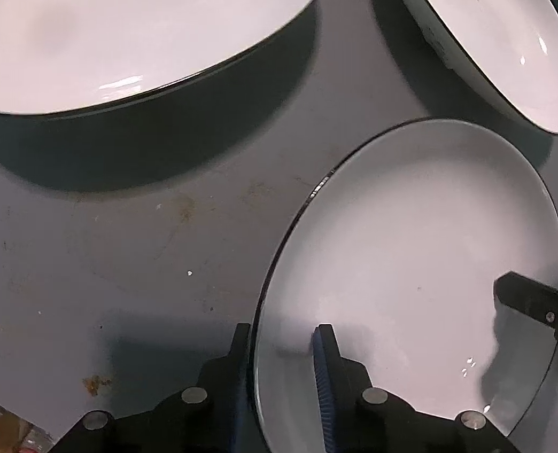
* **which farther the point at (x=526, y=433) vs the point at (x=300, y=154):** the point at (x=526, y=433)
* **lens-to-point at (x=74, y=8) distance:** 110 mm
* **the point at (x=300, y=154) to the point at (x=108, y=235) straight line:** 88 mm
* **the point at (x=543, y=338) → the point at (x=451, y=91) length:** 151 mm
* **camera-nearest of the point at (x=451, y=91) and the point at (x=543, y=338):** the point at (x=543, y=338)
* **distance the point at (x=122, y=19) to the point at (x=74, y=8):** 31 mm
